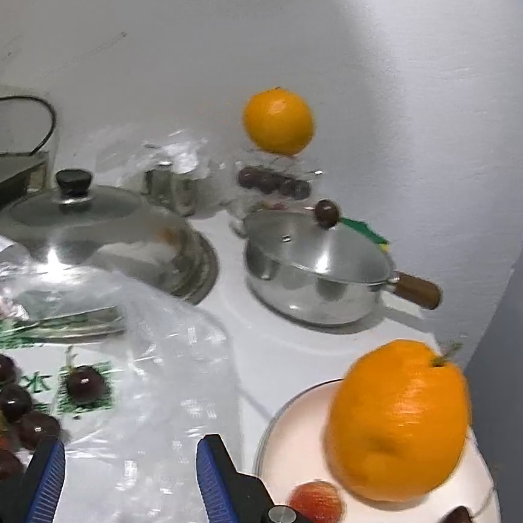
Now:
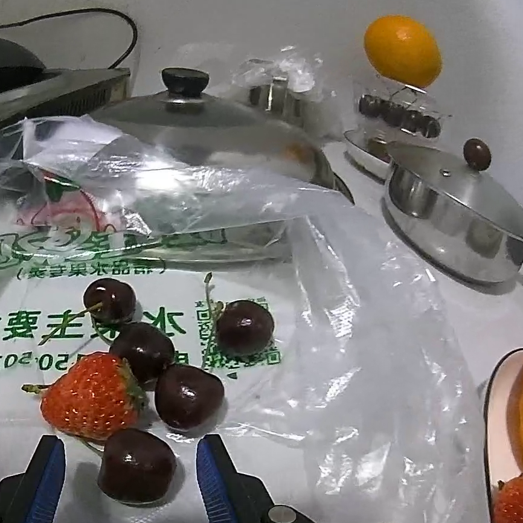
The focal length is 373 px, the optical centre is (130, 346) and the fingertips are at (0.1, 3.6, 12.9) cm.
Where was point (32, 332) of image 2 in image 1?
out of view
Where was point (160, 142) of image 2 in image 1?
[53, 240]
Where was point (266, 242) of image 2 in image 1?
[113, 319]
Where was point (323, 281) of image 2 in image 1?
[142, 349]
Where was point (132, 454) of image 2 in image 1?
out of view
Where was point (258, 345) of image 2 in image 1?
[93, 396]
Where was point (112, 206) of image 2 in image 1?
[3, 299]
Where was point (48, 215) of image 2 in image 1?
out of view
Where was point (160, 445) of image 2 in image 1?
[14, 459]
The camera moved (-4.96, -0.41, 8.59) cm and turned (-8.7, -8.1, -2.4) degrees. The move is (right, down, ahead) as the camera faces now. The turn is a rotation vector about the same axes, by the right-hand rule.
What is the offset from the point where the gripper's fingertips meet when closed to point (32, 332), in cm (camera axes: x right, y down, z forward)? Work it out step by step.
Match in image 1: out of view, so can't triangulate
Depth by eye ~ 19.7 cm
Right of the camera = (x - centre x) * depth / focal length = (32 - 130) * 19.7 / 373 = -5.2 cm
Down from the camera = (y - centre y) * depth / focal length = (332 - 346) * 19.7 / 373 = -0.7 cm
From the fingertips = (right, down, depth) - fingertips = (-5.2, -0.7, 19.7) - (0.1, 3.6, 12.9) = (-5.3, -4.3, 6.8) cm
Is that point where the fingertips would close? no
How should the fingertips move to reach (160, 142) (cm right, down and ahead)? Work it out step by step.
Match in image 1: (53, 240)
Lens distortion: too large to triangulate
Depth by eye ~ 24.3 cm
Right of the camera ~ 2.2 cm
Down from the camera ~ -14.9 cm
From the fingertips = (right, down, depth) - fingertips = (2.2, -14.9, 24.3) - (0.1, 3.6, 12.9) = (2.1, -18.5, 11.4) cm
Is that point where the fingertips would close? no
